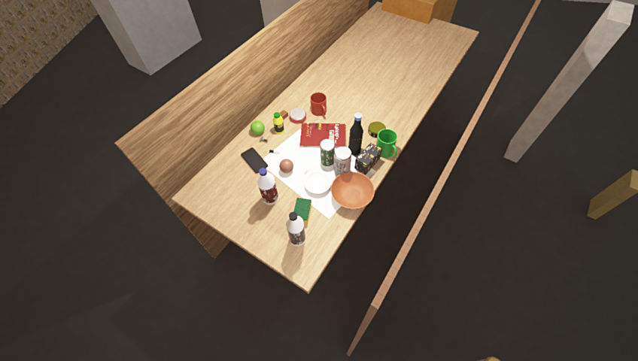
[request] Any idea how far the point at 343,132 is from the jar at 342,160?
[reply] Approx. 0.28 meters.
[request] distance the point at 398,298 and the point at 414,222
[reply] Approx. 0.55 meters.
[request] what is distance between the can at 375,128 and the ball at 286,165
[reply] Approx. 0.48 meters.
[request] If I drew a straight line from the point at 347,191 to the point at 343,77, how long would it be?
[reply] Approx. 0.77 meters.
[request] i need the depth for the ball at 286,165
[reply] Approx. 1.40 meters.
